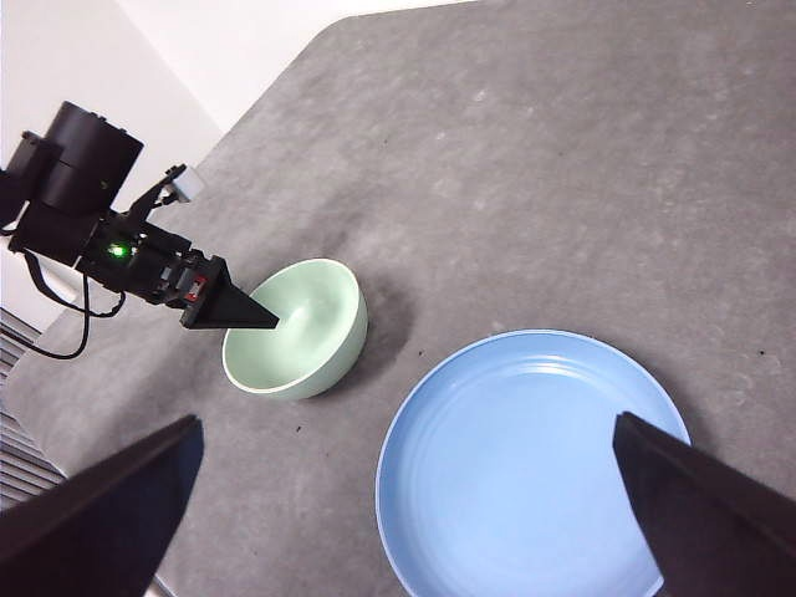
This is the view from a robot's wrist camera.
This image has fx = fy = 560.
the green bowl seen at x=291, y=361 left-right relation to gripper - Left
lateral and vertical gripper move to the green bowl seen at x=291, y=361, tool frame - 4.3 inches to the left / 6.9 inches down
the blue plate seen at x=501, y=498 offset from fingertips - 2.4 inches to the right / 7.2 inches down / 7.4 inches forward
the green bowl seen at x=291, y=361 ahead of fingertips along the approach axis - 14.3 inches
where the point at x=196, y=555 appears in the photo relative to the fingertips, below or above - Below
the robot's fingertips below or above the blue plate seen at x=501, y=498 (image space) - Above
